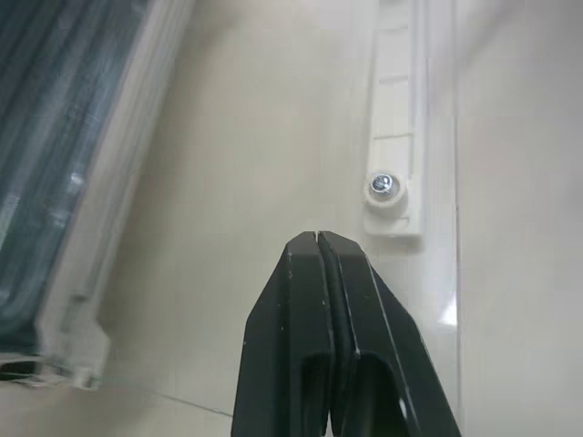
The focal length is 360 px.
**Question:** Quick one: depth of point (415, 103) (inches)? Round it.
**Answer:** 6 in

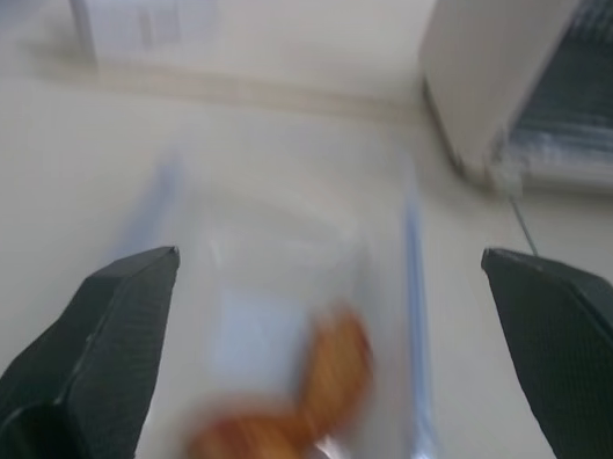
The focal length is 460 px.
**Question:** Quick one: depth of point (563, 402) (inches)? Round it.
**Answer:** 3 in

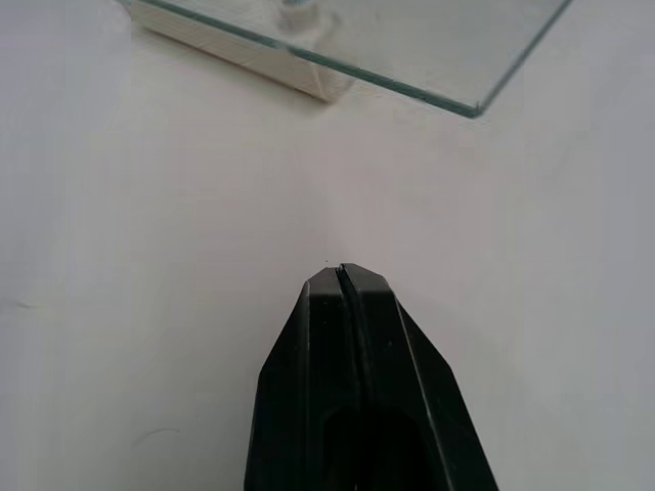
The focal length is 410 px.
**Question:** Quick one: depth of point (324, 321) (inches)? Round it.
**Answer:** 3 in

